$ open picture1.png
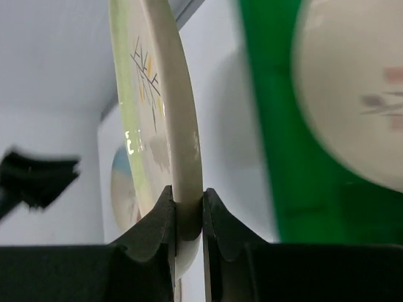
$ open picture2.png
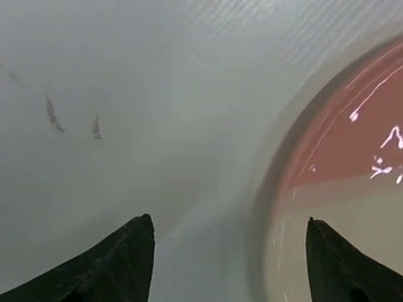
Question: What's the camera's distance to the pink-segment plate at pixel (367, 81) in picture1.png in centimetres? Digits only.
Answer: 21.0

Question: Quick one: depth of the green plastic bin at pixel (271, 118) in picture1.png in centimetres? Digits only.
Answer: 24.0

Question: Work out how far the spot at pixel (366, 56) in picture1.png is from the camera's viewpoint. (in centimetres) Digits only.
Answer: 21.0

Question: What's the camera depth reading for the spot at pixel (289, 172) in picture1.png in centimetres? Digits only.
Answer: 23.3

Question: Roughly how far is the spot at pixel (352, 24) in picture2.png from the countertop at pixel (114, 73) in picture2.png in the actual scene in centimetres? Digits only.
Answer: 9.5

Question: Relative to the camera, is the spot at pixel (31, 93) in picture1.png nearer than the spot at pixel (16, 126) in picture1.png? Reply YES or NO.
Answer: YES

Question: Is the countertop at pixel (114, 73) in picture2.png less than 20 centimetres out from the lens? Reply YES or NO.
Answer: YES

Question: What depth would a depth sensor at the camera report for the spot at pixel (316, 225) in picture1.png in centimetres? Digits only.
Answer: 23.3

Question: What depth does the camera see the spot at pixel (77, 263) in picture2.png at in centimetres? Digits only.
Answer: 10.5

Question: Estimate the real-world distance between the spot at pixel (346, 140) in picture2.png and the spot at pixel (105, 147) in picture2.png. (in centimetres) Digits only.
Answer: 10.0

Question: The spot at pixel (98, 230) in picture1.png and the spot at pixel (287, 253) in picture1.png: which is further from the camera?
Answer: spot at pixel (98, 230) in picture1.png

